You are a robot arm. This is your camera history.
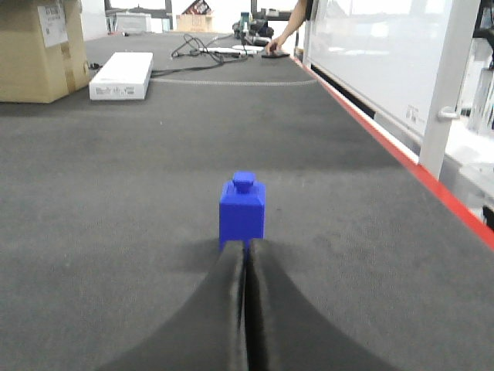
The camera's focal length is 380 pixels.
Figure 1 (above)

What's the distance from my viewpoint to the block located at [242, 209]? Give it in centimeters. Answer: 38.2 centimetres from the camera.
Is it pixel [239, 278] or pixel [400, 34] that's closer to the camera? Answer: Pixel [239, 278], it seems.
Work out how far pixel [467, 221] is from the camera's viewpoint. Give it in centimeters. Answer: Estimated at 50.8 centimetres.
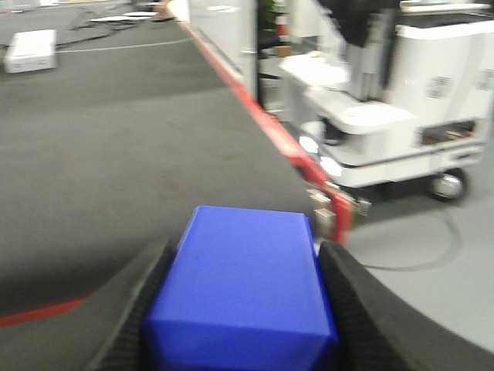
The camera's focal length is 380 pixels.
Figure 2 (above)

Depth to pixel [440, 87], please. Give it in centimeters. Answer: Close to 155.9 centimetres.
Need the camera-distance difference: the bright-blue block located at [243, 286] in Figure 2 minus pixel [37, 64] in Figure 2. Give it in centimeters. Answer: That's about -121.7 centimetres.
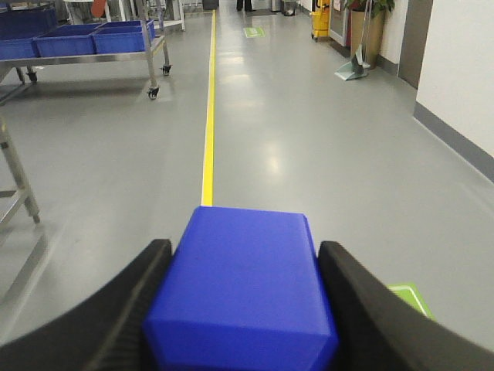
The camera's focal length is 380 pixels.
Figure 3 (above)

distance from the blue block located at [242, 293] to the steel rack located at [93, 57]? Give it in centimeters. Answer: roughly 343.9 centimetres
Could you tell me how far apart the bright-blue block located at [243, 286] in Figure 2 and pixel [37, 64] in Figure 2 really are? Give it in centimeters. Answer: Close to 146.4 centimetres.
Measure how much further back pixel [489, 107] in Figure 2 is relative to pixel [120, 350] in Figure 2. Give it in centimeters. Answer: 162.0 centimetres, approximately.
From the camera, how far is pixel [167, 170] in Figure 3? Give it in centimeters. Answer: That's 220.7 centimetres.
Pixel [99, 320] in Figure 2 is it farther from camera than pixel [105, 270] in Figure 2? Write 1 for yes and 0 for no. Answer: 0
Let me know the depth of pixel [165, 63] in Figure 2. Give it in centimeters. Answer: Around 133.8 centimetres.
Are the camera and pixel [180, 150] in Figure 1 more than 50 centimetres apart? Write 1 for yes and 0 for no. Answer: 1
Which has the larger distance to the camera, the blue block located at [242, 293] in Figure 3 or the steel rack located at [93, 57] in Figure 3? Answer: It's the steel rack.
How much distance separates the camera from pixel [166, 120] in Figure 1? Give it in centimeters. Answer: Approximately 88.2 centimetres.
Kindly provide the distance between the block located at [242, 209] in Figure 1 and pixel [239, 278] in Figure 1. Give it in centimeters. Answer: I'd say 28.1 centimetres.
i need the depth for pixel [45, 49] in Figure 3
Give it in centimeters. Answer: The camera is 316.5 centimetres from pixel [45, 49] in Figure 3.
